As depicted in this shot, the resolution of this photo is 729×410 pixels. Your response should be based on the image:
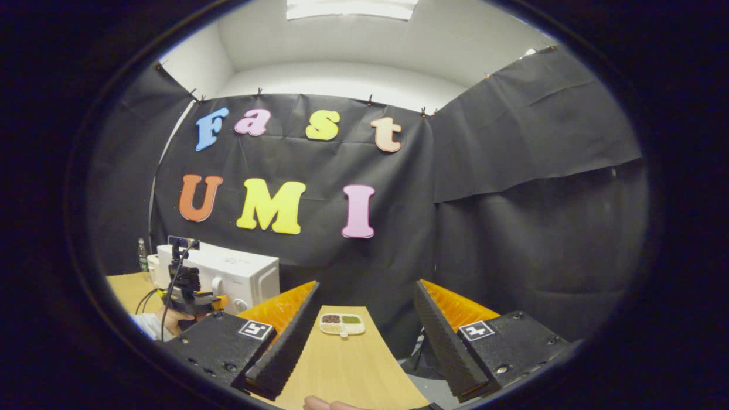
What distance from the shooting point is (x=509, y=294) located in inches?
18.09

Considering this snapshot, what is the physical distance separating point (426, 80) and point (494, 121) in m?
1.436

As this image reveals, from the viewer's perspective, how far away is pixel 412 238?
3.108 ft

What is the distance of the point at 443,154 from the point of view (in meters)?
1.009

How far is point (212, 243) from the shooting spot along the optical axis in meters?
0.760

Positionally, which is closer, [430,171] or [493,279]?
[493,279]

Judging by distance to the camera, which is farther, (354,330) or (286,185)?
(286,185)

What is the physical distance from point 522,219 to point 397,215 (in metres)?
0.627

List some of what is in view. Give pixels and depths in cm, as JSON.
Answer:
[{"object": "dish", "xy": [341, 324], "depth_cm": 54.3}, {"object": "microwave", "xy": [232, 273], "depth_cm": 38.7}]

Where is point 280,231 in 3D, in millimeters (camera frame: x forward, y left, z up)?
(874, 425, -148)

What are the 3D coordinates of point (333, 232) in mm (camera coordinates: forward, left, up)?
(909, 155, -153)

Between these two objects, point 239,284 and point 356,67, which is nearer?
point 239,284

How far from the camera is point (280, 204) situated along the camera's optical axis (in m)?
0.909

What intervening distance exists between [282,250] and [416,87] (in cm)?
198.0

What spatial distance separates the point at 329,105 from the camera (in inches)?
43.41

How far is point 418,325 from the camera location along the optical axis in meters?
0.856

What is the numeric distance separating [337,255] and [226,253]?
523mm

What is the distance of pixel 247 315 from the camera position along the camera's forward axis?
7.9 cm
